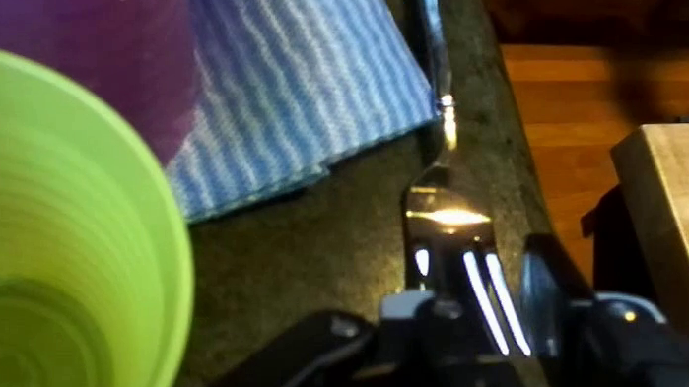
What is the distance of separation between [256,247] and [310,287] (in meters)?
0.02

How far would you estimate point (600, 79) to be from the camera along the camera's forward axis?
1526mm

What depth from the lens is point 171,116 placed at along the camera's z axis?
0.18 metres

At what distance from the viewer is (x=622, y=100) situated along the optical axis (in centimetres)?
151.6

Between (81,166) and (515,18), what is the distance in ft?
4.72

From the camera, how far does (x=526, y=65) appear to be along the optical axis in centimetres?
148.7

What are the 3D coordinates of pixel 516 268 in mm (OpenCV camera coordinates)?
(53, 23, 224)

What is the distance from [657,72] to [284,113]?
1.56 m

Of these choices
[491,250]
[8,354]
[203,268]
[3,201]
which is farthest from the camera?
[491,250]

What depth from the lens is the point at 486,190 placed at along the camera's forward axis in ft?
0.76

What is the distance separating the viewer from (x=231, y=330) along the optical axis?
0.19 m

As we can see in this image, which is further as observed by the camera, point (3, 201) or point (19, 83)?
point (3, 201)

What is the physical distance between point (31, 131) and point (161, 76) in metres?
0.05

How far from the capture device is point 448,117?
0.782 feet

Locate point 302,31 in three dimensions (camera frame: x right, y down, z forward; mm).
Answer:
(-13, -50, 224)

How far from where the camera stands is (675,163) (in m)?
0.38

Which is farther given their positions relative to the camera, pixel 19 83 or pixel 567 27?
pixel 567 27

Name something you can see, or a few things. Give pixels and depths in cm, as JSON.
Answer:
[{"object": "fork", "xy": [448, 212], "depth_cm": 22.4}]
